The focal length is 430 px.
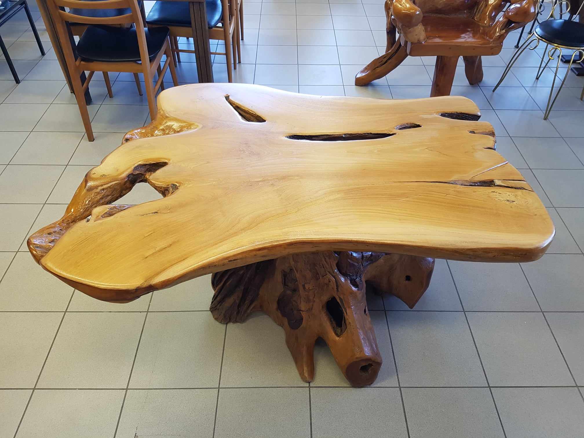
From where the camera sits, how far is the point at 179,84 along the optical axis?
3129 mm

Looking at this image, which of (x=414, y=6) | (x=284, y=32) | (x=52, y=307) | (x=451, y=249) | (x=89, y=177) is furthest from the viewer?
(x=284, y=32)

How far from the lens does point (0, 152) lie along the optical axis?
2516 millimetres

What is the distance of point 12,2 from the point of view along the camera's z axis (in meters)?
3.18

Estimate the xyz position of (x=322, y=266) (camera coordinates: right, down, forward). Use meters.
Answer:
(0.10, 0.16, 1.44)

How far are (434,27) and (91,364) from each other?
2.62 meters

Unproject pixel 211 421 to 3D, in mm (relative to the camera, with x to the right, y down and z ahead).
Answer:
(-276, 689, 1457)

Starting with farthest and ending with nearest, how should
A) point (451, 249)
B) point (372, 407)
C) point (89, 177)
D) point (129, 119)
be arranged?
point (129, 119) → point (372, 407) → point (89, 177) → point (451, 249)

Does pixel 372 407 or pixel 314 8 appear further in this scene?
pixel 314 8

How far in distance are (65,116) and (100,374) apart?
1.92 meters

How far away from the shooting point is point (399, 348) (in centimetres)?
166

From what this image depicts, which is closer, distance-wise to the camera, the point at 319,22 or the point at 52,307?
the point at 52,307

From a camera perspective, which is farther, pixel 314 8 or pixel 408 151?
pixel 314 8

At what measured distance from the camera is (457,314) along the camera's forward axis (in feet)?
5.85

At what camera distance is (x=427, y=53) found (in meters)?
2.56

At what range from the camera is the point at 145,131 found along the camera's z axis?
1.48m

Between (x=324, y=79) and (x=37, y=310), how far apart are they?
2.41 m

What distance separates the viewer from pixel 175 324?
1.73 m

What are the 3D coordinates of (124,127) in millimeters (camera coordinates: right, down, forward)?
(-1067, -580, 2719)

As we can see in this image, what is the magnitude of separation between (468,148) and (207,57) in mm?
1822

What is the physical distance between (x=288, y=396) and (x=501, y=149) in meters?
2.01

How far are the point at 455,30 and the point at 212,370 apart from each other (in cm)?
241

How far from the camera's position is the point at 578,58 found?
11.4 ft
